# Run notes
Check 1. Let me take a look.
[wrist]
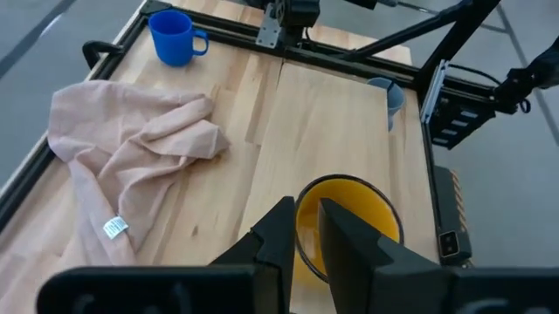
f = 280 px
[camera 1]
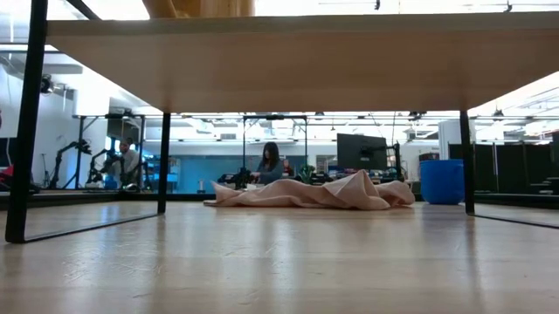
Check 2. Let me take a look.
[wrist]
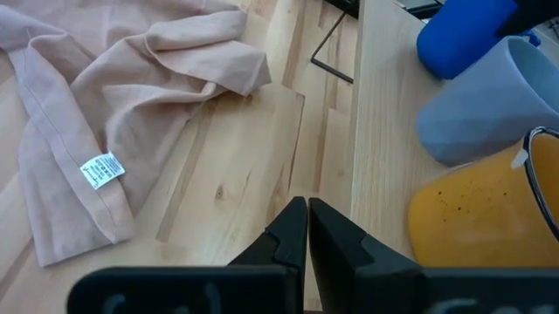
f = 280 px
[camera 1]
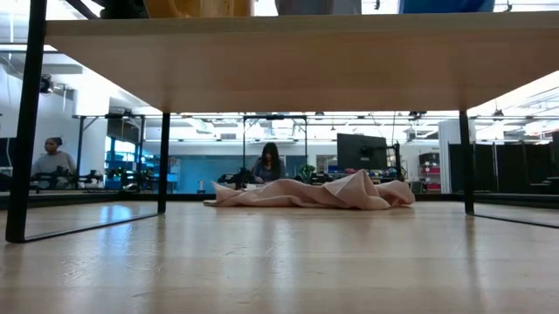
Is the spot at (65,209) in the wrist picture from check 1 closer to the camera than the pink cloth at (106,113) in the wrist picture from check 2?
no

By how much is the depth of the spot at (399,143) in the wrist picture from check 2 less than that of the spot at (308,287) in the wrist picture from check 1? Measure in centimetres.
7.8 cm

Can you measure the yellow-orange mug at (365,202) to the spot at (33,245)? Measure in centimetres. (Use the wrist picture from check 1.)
48.9 cm

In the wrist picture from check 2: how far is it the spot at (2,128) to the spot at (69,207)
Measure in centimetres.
10.2 cm

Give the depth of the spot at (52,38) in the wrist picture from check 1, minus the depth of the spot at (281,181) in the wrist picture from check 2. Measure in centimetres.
142.0 cm

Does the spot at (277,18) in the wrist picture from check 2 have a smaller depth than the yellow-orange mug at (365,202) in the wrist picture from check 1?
no

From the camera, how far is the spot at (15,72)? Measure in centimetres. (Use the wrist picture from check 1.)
161.6 cm

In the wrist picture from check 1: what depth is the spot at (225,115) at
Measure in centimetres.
61.1 cm

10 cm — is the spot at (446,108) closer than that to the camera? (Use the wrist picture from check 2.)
no

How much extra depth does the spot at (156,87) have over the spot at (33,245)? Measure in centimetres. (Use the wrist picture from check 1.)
19.1 cm

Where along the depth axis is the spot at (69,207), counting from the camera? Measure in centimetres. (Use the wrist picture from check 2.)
25.0 cm

